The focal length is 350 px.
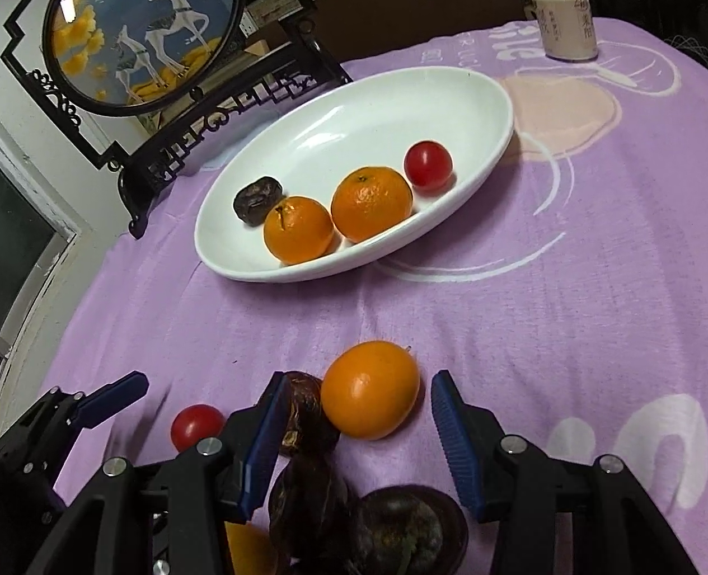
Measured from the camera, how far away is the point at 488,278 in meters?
0.16

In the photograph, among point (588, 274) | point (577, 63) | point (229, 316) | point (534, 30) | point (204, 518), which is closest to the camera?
point (204, 518)

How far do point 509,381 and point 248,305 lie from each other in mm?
166

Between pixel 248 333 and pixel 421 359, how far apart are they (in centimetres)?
11.2

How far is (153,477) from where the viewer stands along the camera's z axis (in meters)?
0.07

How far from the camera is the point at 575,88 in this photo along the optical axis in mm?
215

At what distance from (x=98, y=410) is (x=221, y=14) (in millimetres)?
464

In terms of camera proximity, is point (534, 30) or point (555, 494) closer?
point (555, 494)

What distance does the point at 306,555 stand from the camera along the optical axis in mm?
90

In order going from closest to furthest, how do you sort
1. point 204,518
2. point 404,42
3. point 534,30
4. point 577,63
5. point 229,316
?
point 204,518
point 229,316
point 577,63
point 534,30
point 404,42

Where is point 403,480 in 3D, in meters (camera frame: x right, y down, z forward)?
(0.019, 0.075, 0.117)

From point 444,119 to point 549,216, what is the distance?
5.27 inches

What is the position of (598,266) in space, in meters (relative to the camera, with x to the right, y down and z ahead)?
(0.112, -0.010, 0.129)

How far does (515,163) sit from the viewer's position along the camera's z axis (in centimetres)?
19.3

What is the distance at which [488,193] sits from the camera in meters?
0.19

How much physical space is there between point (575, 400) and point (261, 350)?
0.530 feet

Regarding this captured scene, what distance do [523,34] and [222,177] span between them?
42.7 cm

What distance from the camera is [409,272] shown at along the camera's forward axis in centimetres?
17.9

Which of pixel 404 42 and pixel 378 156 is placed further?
pixel 404 42

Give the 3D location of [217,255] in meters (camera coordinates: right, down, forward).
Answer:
(-0.094, -0.022, 0.224)

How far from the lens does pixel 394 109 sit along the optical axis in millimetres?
289

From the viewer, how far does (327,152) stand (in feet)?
0.97

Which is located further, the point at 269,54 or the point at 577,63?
the point at 269,54
